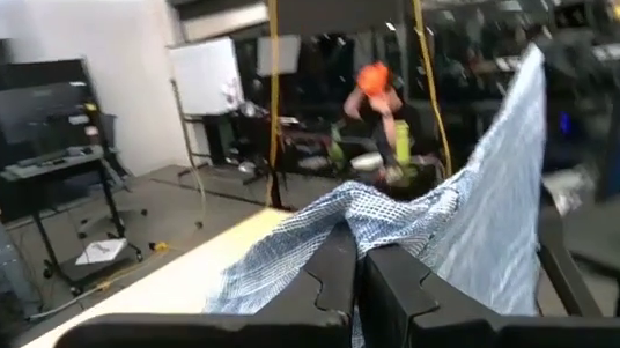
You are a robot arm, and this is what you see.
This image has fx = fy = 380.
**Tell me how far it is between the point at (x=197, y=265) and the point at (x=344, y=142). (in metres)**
1.56m

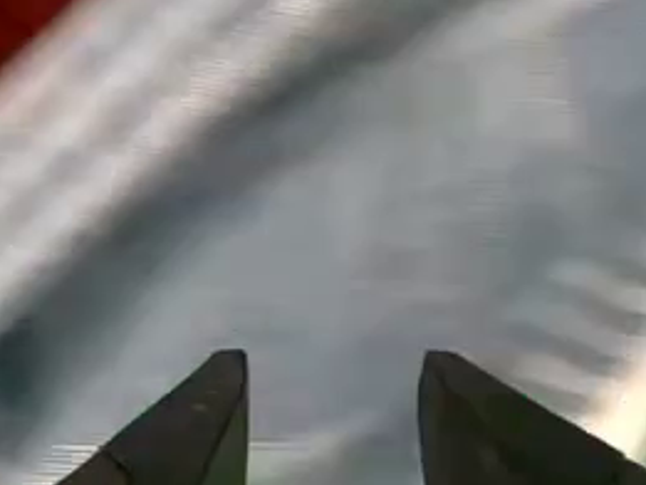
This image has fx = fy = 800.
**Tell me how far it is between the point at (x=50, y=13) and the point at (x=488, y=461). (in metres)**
0.39m

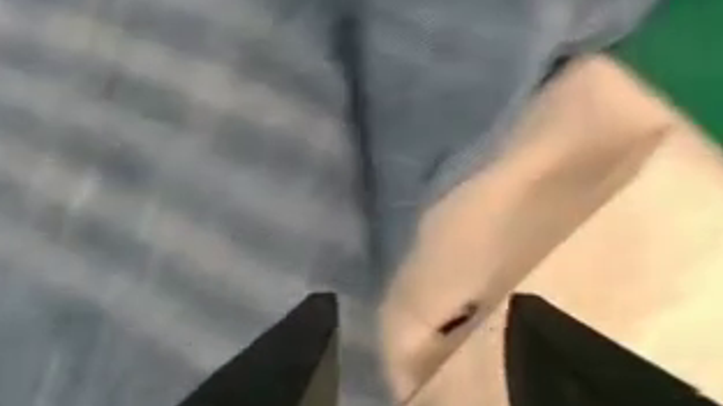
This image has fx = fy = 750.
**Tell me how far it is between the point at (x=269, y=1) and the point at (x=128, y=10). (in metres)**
0.04m

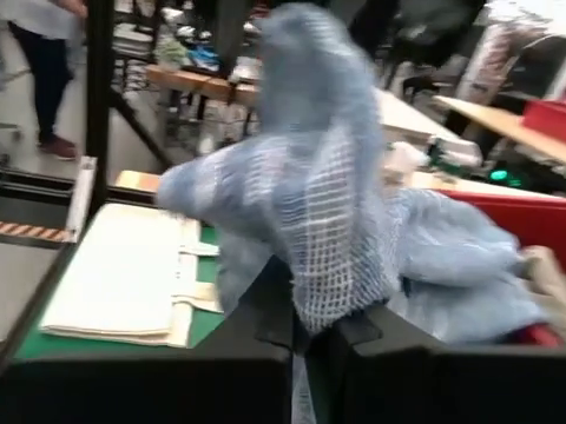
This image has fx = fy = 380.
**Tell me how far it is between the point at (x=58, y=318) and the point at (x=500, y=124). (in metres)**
3.33m

